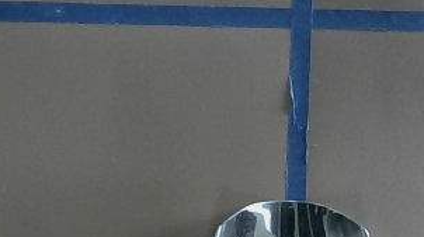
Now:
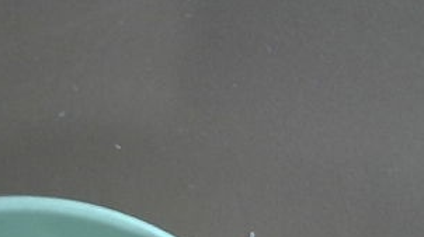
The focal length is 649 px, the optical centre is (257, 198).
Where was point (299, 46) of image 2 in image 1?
out of view
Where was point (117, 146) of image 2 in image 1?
out of view
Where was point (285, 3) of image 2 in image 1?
out of view
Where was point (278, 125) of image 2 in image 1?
out of view
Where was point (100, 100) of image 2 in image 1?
out of view
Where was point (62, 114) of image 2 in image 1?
out of view
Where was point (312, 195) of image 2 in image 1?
out of view
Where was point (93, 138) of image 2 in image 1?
out of view
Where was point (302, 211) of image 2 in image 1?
out of view
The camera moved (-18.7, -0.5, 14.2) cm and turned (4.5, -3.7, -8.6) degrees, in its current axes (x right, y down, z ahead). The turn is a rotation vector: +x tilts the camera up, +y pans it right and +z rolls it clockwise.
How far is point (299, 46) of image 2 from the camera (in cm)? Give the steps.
In image 1: out of view, so can't triangulate
Depth by eye: about 19.1 cm
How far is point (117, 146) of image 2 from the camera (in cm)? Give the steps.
In image 1: out of view, so can't triangulate
Depth by eye: about 19.1 cm
